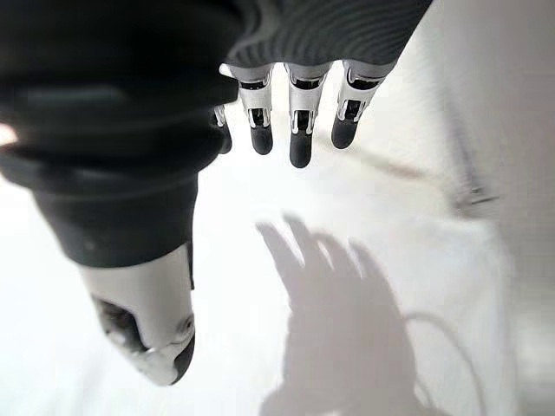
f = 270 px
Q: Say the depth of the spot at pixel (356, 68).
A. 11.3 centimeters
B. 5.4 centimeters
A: A. 11.3 centimeters
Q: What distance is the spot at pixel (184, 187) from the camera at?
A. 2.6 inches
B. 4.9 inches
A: A. 2.6 inches
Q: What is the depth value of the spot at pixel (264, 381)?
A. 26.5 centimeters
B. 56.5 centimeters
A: A. 26.5 centimeters
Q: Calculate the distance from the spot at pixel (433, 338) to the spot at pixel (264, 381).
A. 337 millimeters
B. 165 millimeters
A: B. 165 millimeters
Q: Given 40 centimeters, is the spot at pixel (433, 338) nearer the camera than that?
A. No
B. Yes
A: B. Yes
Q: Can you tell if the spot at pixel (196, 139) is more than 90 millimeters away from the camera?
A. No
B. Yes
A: A. No
